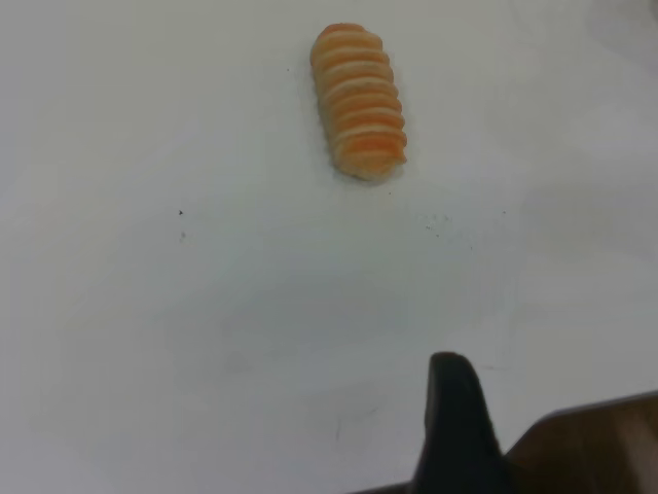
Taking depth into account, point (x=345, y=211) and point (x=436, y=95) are 5.3 in apart.
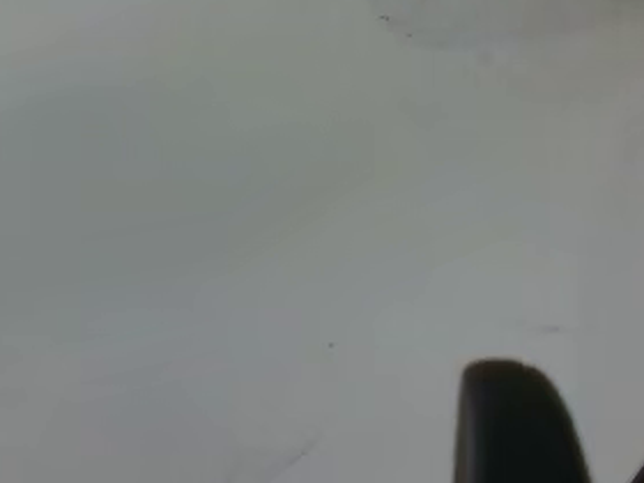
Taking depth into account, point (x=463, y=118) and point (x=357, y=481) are 4.7 in apart.
